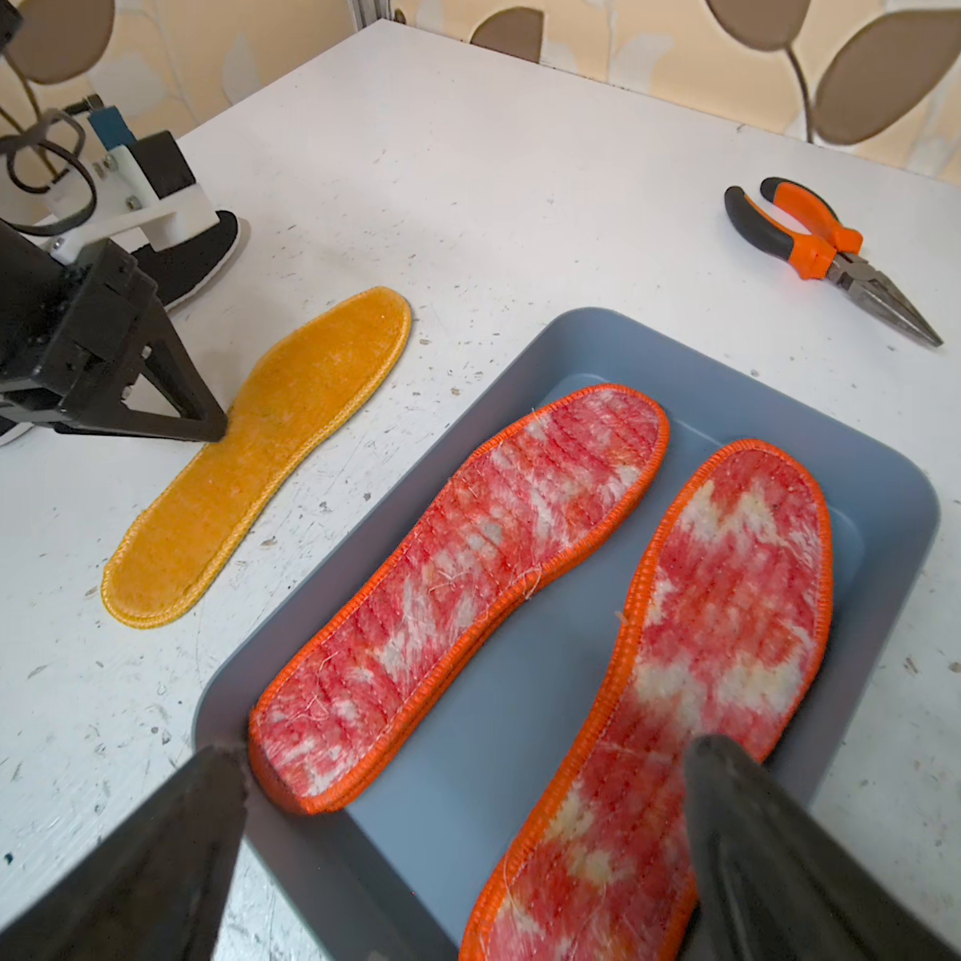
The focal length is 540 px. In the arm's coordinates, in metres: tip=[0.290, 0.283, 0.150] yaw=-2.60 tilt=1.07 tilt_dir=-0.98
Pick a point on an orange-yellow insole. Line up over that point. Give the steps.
Orange-yellow insole: pixel (327, 365)
Spot straight below the gripper: (490, 829)
Gap right in the image ≈ -0.094 m
Gap up in the image ≈ 0.233 m
Image right, in the arm's axes = (cos(yaw), sin(yaw)) = (cos(-2.60), sin(-2.60)) = (-0.857, -0.516)
Image up, in the arm's axes = (-sin(yaw), cos(yaw)) = (0.516, -0.857)
Move = gap right · image right + gap up · image up = -0.094 · (-0.857, -0.516) + 0.233 · (0.516, -0.857) = (0.201, -0.151) m
New position = tip + move = (0.290, 0.283) + (0.201, -0.151) = (0.491, 0.132) m
Distance to move = √(0.201² + (-0.151)²) = 0.251 m
Already lined up (within 0.02 m)? 0.251 ≥ 0.02, so no
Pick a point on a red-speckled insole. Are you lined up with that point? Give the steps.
Red-speckled insole: pixel (551, 485)
Spot straight below the gripper: (490, 829)
Gap right in the image ≈ 0.035 m
Gap up in the image ≈ 0.130 m
Image right, in the arm's axes = (cos(yaw), sin(yaw)) = (cos(-2.60), sin(-2.60)) = (-0.857, -0.516)
Image up, in the arm's axes = (-sin(yaw), cos(yaw)) = (0.516, -0.857)
Move = gap right · image right + gap up · image up = 0.035 · (-0.857, -0.516) + 0.130 · (0.516, -0.857) = (0.037, -0.129) m
New position = tip + move = (0.290, 0.283) + (0.037, -0.129) = (0.327, 0.154) m
Distance to move = √(0.037² + (-0.129)²) = 0.134 m
Lined up (within 0.02 m)? 0.134 ≥ 0.02, so no
